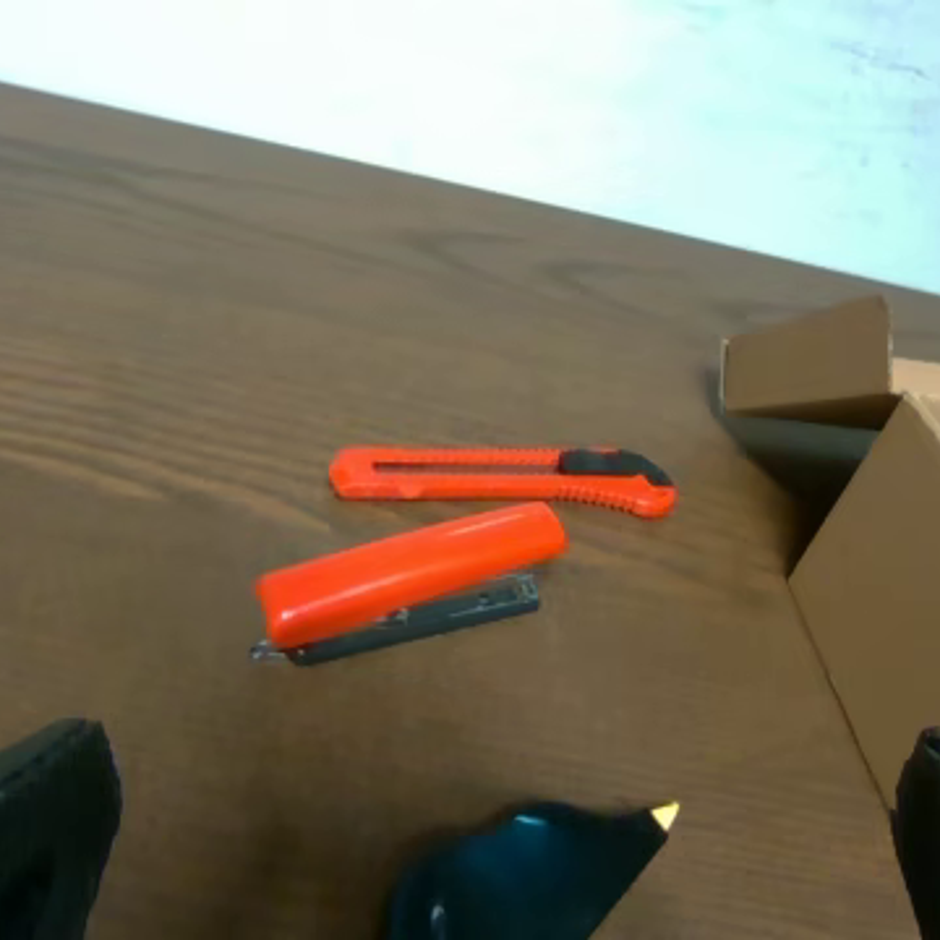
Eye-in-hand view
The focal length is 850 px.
> Suppose the frame were flipped horizontally; would the red stapler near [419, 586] then be leftward of the red cutter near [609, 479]?
[A] yes
[B] no
[B] no
> Which side of the red stapler needs a block so the red cutter can't slide sideways into it, right or left, from the camera's view?
[A] right
[B] left
[A] right
